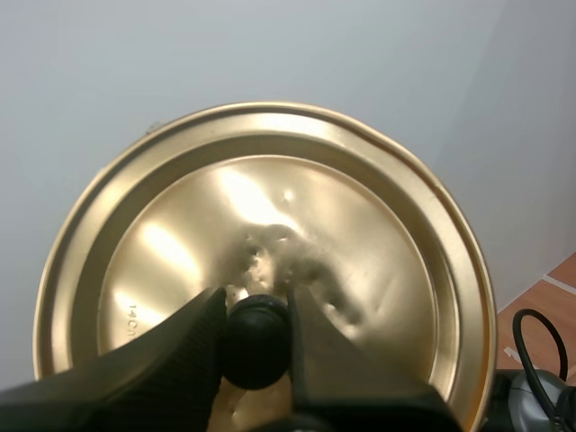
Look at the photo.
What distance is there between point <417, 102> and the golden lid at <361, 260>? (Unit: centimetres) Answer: Approx. 39.1 cm
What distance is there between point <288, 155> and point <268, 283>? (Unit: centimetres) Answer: Approx. 5.2 cm
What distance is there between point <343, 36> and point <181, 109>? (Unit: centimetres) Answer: Approx. 20.4 cm
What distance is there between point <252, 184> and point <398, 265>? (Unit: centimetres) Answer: Approx. 6.7 cm
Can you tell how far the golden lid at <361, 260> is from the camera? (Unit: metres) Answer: Approx. 0.139 m
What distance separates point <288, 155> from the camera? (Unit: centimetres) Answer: Approx. 14.2 cm
